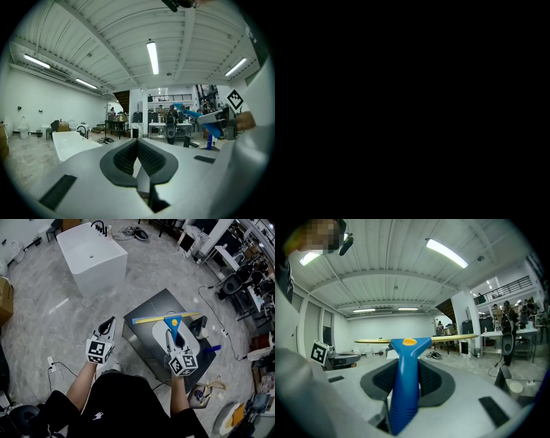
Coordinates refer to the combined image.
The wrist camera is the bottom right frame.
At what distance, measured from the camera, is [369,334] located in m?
3.969

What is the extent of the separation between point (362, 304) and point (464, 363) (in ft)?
15.062

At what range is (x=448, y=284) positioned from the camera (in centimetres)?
200.6

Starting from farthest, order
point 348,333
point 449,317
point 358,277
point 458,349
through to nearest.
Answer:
point 449,317 > point 348,333 > point 458,349 > point 358,277

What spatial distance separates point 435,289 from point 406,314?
253.3 centimetres

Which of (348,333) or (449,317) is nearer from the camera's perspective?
(348,333)

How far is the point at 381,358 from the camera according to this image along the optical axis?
3.109m

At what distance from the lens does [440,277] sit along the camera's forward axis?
70.60 inches

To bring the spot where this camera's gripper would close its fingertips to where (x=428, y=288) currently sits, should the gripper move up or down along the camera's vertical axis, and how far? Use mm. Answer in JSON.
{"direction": "up", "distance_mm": 1733}

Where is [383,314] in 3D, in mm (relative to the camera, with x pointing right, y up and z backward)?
(-1647, 917, -3942)

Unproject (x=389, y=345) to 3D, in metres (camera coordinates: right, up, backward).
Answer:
(-1.008, -0.889, -3.253)

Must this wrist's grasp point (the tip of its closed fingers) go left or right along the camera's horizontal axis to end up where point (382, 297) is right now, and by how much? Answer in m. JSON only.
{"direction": "left", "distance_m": 1.176}

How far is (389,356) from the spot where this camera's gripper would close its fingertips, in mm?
1892

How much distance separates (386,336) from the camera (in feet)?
14.045

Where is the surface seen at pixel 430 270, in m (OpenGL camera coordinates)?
(0.655, 1.742, -1.503)

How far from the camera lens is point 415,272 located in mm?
1581

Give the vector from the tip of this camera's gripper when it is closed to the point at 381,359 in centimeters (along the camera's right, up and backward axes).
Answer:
(-136.5, -155.4, -286.3)

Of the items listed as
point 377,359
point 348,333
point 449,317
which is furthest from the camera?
point 449,317

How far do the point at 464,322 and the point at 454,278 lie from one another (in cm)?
188.4

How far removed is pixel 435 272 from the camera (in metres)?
1.563

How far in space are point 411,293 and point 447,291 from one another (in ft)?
5.774

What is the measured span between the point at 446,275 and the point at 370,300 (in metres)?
3.284

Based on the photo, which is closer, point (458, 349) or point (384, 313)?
point (458, 349)

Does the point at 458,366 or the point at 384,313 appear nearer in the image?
the point at 458,366

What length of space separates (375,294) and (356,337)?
3241mm

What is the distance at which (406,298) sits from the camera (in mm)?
3116

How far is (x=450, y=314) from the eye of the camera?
13.317ft
